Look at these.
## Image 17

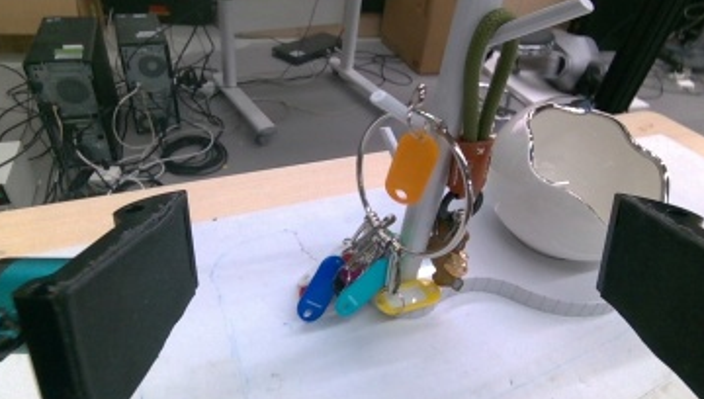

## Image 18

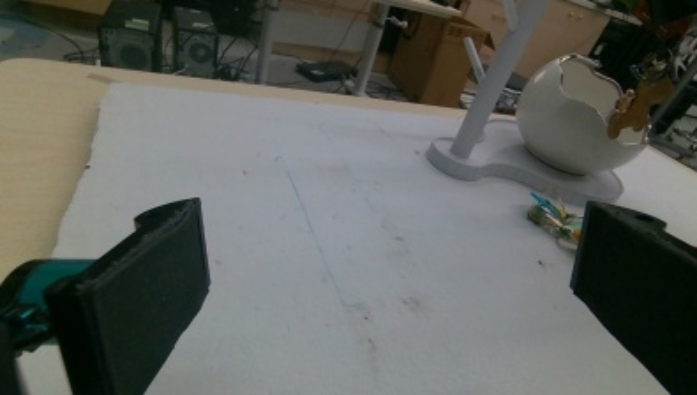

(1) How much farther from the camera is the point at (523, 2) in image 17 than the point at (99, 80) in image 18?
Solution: 235.9 centimeters
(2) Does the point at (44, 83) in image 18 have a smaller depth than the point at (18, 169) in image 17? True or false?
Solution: true
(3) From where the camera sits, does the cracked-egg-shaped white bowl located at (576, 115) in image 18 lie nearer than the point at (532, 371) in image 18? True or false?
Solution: false
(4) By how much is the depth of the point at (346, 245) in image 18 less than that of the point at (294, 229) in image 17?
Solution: 10.5 centimeters
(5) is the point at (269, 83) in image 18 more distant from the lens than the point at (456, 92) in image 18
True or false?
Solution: false
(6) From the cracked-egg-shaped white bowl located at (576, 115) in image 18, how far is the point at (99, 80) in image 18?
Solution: 46.1 centimeters
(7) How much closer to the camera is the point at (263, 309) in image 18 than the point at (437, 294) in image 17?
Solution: 10.2 centimeters
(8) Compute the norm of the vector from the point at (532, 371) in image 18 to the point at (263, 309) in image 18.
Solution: 14.7 centimeters
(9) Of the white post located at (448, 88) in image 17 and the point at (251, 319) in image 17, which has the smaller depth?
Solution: the white post located at (448, 88) in image 17
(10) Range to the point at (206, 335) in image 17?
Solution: 27.0 centimeters
